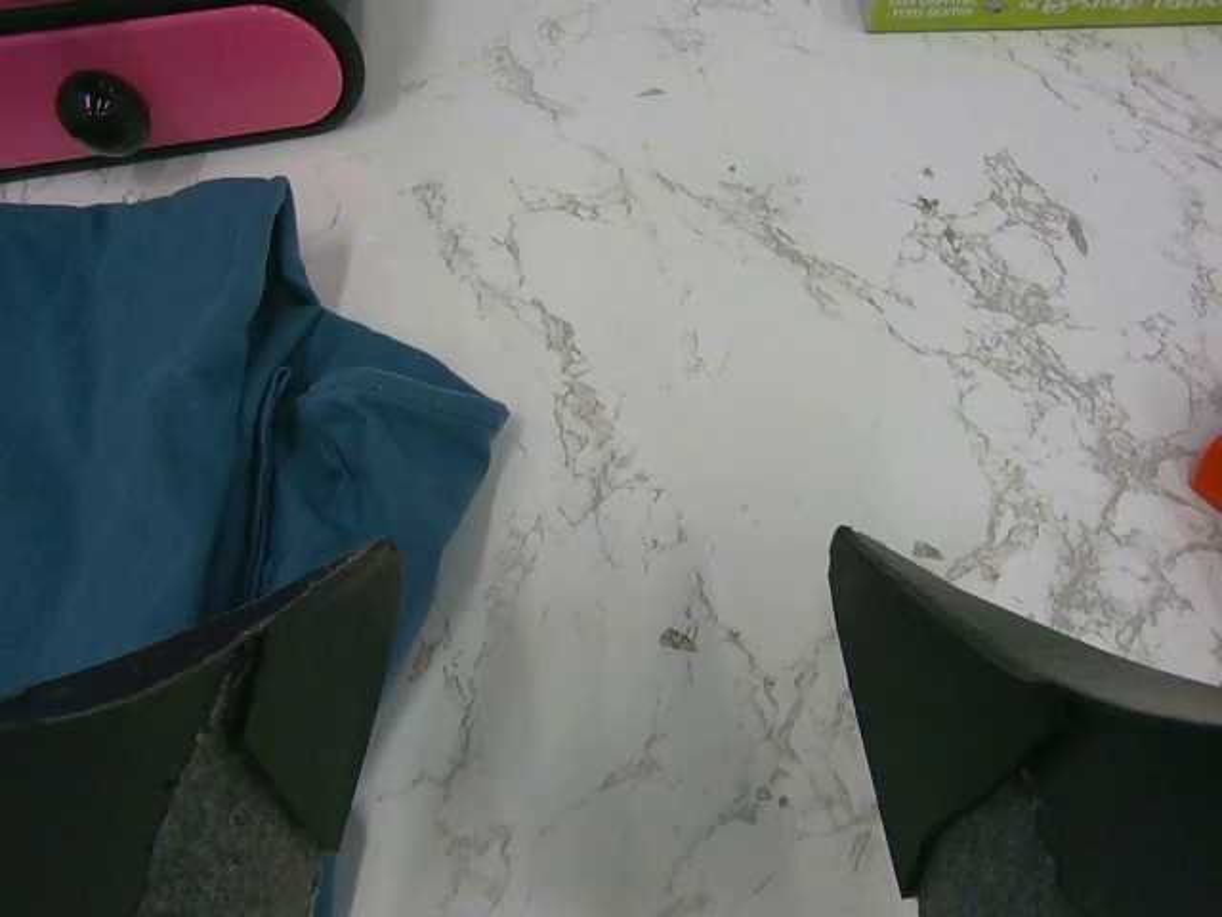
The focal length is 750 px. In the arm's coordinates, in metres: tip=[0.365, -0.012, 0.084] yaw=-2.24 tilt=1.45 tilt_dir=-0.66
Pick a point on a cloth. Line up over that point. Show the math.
Cloth: pixel (210, 434)
Where the gripper would land: (628, 667)
Error right in the picture ≈ -0.113 m
Error up in the picture ≈ 0.053 m
Picture right, in the arm's axes = (cos(yaw), sin(yaw)) = (cos(-2.24), sin(-2.24)) = (-0.620, -0.784)
Picture up, in the arm's axes = (-sin(yaw), cos(yaw)) = (0.784, -0.620)
Move = error right × picture right + error up × picture up = -0.113 × (-0.620, -0.784) + 0.053 × (0.784, -0.620) = (0.112, 0.056) m
Target = tip + move = (0.365, -0.012) + (0.112, 0.056) = (0.477, 0.044) m
Length of the move = √(0.112² + 0.056²) = 0.125 m
Lined up before moving (within 0.02 m)? 0.125 ≥ 0.02, so no
